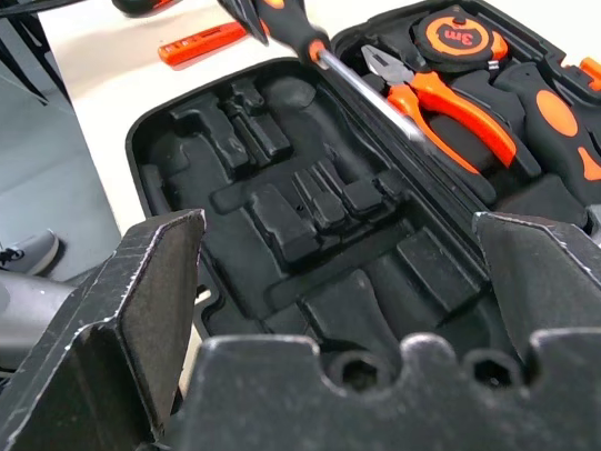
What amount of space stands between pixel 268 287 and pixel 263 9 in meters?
0.161

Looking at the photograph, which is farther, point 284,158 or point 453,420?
point 284,158

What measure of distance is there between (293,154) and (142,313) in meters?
0.229

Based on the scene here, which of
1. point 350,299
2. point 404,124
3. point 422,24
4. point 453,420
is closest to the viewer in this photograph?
point 453,420

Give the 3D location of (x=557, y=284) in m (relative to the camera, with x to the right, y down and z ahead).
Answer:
(0.041, 0.009, 0.068)

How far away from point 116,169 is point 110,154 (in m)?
0.016

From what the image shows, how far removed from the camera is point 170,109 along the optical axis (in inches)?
11.24

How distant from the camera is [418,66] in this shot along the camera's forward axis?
302 mm

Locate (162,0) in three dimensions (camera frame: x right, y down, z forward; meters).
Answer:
(-0.123, -0.201, 0.388)

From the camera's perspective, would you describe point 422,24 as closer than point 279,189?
No

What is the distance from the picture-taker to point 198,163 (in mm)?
287

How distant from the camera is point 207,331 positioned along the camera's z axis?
0.209 metres

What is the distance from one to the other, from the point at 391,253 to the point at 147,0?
0.312 m

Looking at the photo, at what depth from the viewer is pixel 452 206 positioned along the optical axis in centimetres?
23.6

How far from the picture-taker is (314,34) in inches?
9.95

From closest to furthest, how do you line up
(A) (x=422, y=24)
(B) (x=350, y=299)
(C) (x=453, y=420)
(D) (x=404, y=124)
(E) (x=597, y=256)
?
(C) (x=453, y=420) < (E) (x=597, y=256) < (B) (x=350, y=299) < (D) (x=404, y=124) < (A) (x=422, y=24)

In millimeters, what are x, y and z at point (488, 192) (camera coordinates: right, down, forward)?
(105, -18, 242)

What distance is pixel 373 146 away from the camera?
266 millimetres

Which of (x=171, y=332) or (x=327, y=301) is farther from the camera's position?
(x=327, y=301)

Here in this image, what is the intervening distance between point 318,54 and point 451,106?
9.2cm

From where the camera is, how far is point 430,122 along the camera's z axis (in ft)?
0.912

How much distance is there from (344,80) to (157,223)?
0.233 metres

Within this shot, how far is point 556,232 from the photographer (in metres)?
0.071
